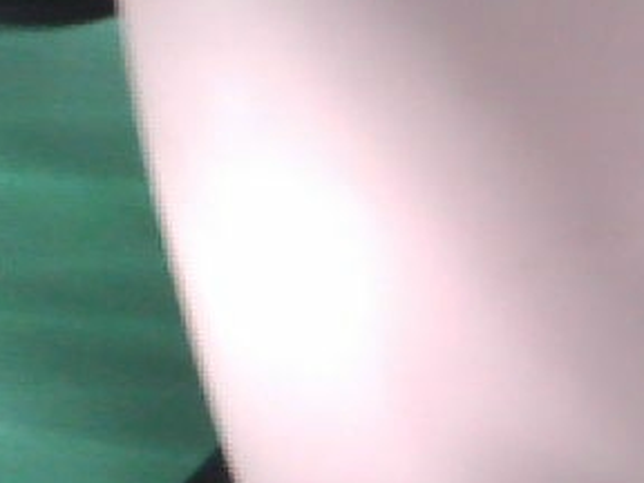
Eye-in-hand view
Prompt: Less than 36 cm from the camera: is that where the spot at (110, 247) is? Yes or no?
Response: yes

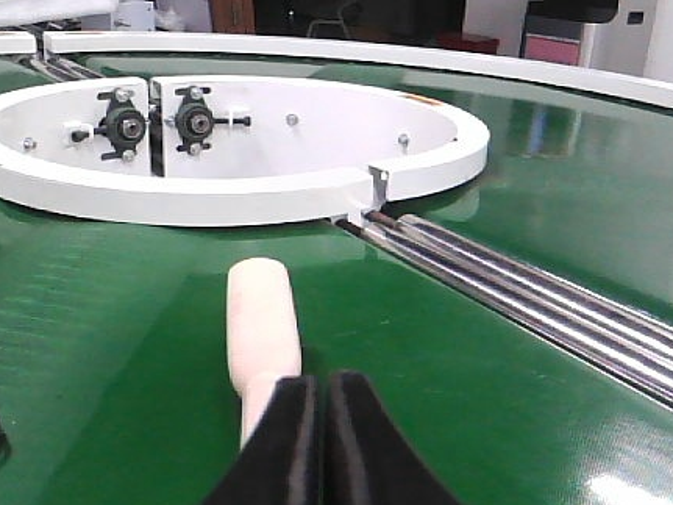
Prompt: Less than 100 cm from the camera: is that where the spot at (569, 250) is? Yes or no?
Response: yes

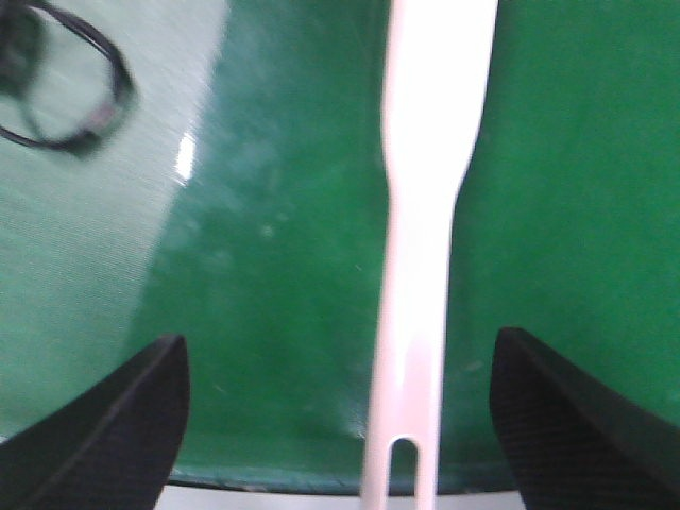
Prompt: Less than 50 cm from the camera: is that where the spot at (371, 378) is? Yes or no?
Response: yes

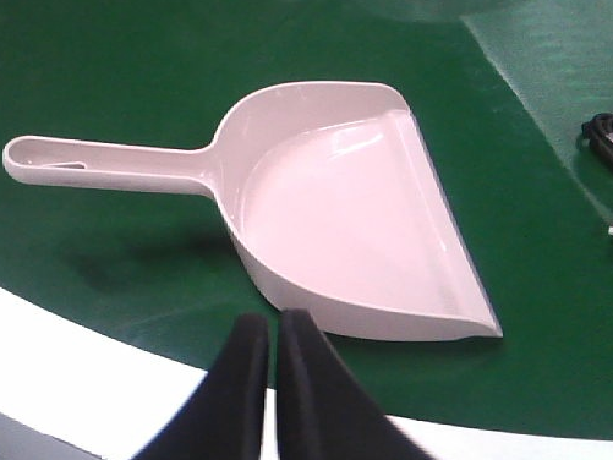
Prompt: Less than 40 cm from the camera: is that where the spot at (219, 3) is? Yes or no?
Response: no

